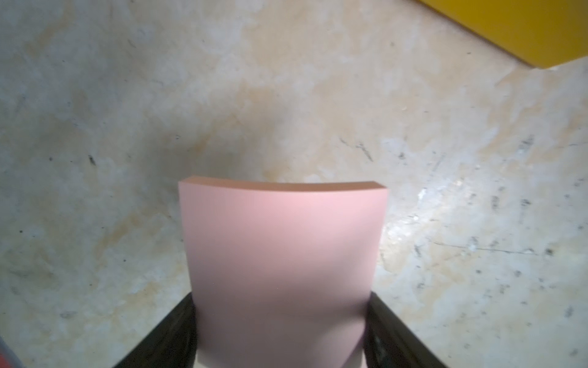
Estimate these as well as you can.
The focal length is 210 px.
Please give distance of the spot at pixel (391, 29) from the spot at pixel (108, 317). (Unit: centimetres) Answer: It comes to 31.4 centimetres.
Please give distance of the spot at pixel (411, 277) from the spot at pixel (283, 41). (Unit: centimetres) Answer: It comes to 19.7 centimetres.
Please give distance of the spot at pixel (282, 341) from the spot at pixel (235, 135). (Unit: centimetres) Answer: It comes to 12.7 centimetres.
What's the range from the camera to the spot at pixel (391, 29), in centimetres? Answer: Its depth is about 14.6 centimetres.
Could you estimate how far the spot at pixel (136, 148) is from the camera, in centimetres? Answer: Somewhere near 16.1 centimetres.
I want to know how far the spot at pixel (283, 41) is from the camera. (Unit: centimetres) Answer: Approximately 14.9 centimetres.
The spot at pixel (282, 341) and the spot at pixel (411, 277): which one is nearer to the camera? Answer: The spot at pixel (282, 341), I think.
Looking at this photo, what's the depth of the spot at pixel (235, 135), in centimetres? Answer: The camera is 15.7 centimetres from the spot at pixel (235, 135).
